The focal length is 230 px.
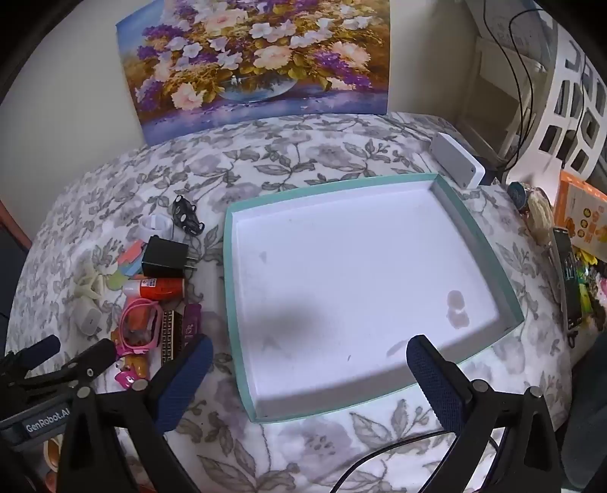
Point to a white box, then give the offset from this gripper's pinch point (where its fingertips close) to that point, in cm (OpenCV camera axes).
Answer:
[459,161], offset (24.6, -20.8, 16.4)

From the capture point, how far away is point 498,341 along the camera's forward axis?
0.623ft

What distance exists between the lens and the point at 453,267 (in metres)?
0.237

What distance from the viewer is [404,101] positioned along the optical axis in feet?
1.474

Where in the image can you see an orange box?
(581,212)

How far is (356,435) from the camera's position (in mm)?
164

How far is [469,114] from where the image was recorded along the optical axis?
0.437 meters

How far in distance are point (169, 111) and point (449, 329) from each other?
66.3 cm

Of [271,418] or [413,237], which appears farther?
[413,237]

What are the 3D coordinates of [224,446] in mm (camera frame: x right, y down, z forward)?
(-77, 167, 159)

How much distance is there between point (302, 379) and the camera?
192 mm

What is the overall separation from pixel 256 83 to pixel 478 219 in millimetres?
488

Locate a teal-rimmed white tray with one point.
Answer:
(231, 288)

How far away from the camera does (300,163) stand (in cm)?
34.0

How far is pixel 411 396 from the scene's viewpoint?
0.177 meters

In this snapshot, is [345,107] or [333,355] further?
[345,107]

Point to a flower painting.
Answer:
[254, 61]

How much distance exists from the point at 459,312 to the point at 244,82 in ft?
1.800

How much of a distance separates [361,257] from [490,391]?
0.667 feet

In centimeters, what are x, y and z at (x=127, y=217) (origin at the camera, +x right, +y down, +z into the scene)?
(-31.7, -8.7, 31.4)

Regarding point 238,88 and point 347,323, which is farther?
point 238,88
